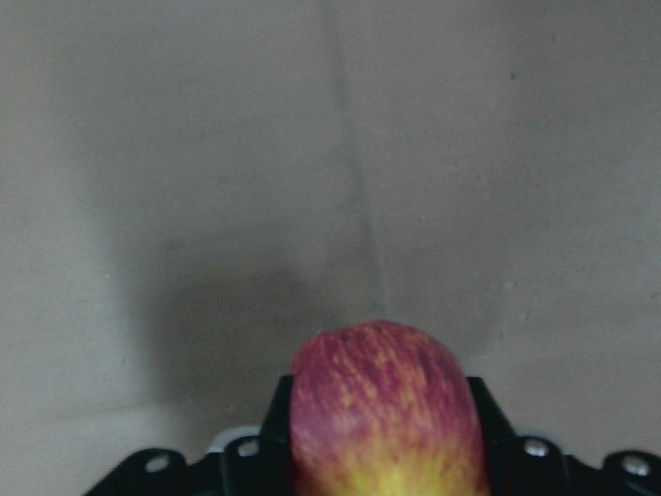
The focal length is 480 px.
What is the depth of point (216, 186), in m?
0.190
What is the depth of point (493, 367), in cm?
20.2
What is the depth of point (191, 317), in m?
0.202
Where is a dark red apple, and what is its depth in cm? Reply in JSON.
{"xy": [384, 423], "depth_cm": 11.3}
